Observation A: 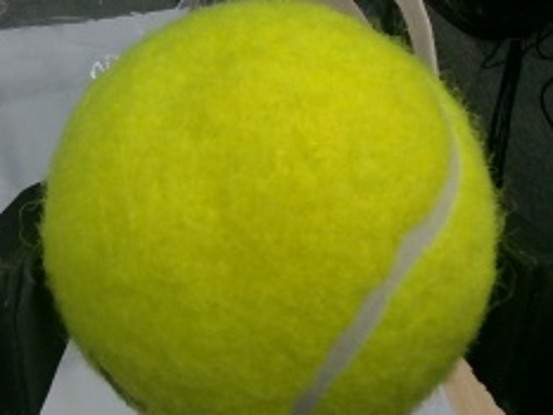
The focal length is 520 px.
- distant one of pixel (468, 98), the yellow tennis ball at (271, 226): pixel (468, 98)
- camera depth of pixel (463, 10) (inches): 61
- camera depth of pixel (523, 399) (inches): 3
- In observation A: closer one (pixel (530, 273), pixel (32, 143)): pixel (530, 273)
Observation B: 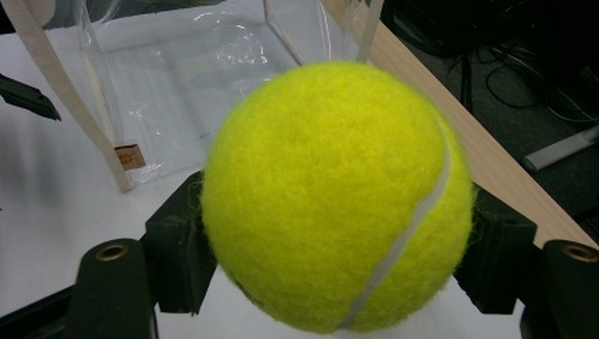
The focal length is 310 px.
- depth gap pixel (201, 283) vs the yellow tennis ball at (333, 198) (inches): 1
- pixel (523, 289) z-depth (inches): 3
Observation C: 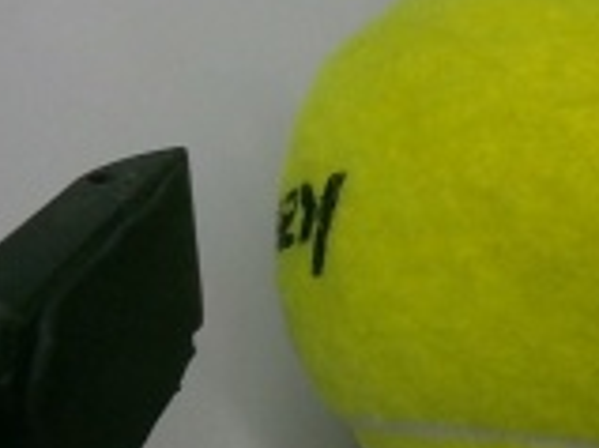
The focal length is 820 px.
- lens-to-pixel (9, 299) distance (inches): 3
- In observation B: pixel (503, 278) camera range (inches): 3
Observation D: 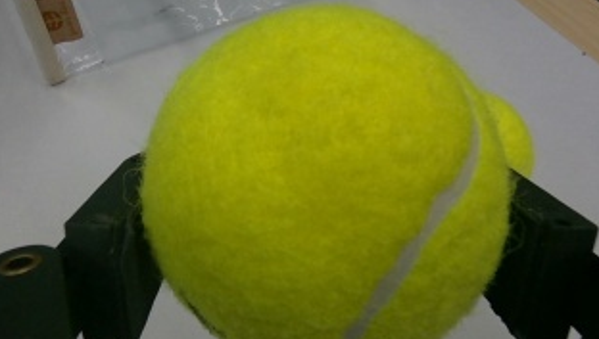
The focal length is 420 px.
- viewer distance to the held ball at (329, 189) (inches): 2
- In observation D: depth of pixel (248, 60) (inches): 2
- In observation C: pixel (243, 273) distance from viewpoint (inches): 5
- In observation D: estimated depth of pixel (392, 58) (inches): 2
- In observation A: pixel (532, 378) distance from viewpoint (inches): 3
